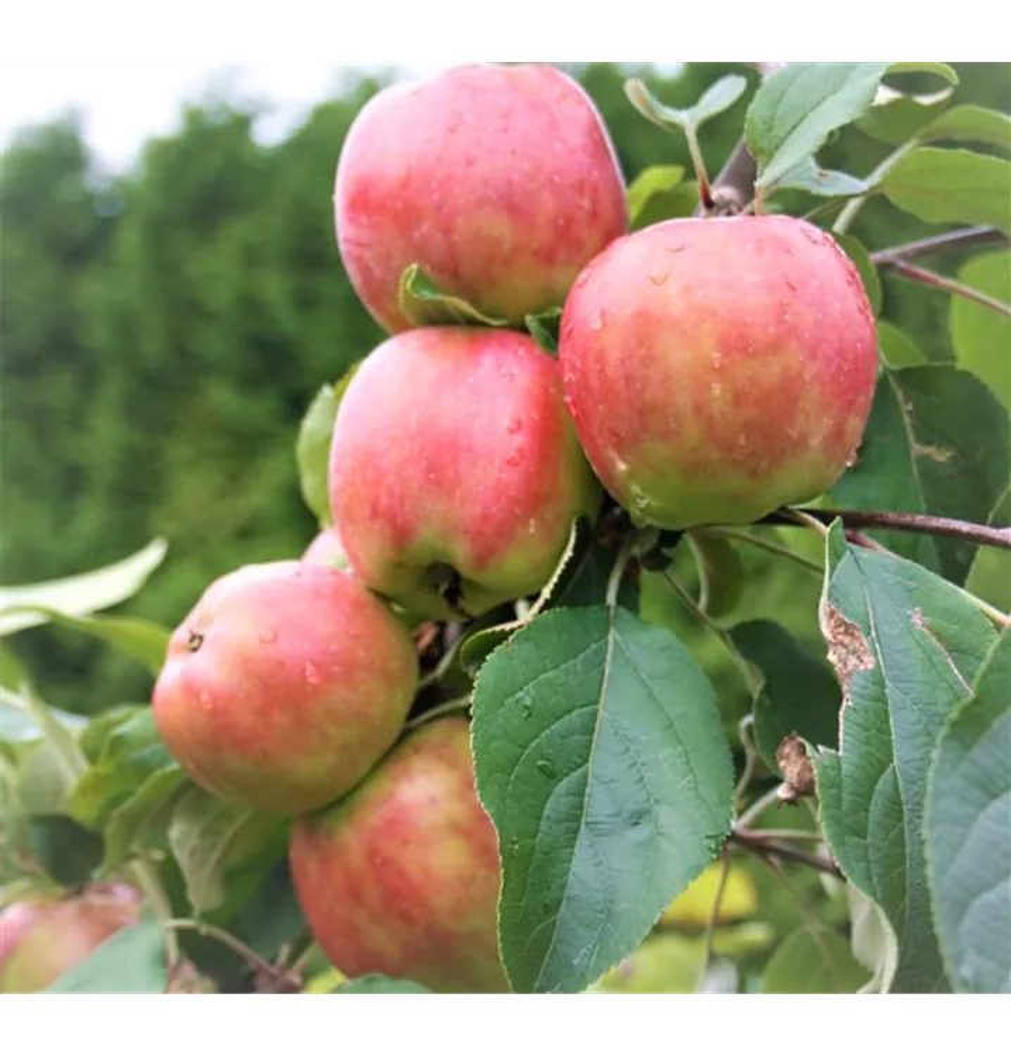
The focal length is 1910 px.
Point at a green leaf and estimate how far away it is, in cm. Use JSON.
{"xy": [892, 732], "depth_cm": 38.2}
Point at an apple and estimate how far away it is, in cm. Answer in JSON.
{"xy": [720, 368], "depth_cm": 39.4}
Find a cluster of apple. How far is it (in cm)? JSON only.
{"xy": [492, 480], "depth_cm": 42.5}
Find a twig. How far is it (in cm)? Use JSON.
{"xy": [783, 852], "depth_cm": 52.1}
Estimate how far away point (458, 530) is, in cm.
42.8
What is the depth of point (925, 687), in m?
0.390
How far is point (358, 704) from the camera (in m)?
0.452
